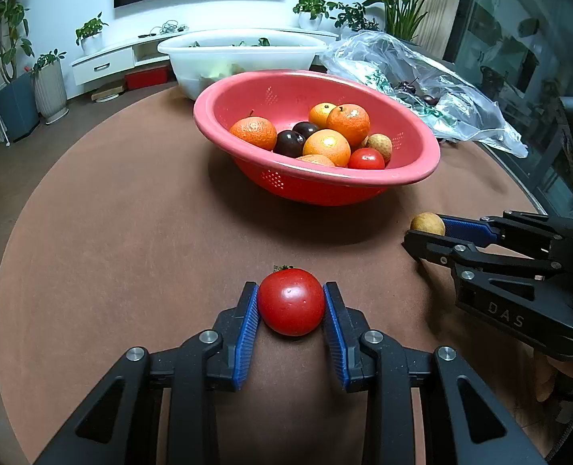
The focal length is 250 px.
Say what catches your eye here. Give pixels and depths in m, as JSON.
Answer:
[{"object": "white basin", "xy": [242, 51], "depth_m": 0.191}, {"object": "red tomato", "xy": [291, 303], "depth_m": 0.101}, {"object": "tan fruit", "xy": [427, 224], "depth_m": 0.156}, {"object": "red colander bowl", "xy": [418, 163], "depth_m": 0.138}, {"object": "brown round table", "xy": [118, 251], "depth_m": 0.138}]

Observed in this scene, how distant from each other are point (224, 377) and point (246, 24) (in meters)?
2.181

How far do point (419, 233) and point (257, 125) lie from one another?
0.139m

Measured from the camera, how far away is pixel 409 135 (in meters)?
0.190

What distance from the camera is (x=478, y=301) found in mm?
83

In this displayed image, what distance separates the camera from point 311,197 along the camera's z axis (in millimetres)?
155

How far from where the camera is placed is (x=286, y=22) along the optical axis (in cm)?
150.0

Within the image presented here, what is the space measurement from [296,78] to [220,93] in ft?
0.319

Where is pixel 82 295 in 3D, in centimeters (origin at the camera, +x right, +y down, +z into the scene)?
(-13.0, 4.1, 11.4)

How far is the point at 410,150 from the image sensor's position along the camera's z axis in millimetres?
182

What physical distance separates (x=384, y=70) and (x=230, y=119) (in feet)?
0.932

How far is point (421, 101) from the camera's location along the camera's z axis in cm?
24.1

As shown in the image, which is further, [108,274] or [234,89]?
[234,89]

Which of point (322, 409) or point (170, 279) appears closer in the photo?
point (322, 409)

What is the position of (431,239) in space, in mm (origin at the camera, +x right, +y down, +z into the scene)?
(95, 5, 141)

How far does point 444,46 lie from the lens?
1.522 meters

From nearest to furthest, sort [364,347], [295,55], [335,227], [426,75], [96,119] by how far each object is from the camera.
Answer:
[364,347] → [335,227] → [295,55] → [426,75] → [96,119]

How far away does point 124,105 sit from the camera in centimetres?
125.4
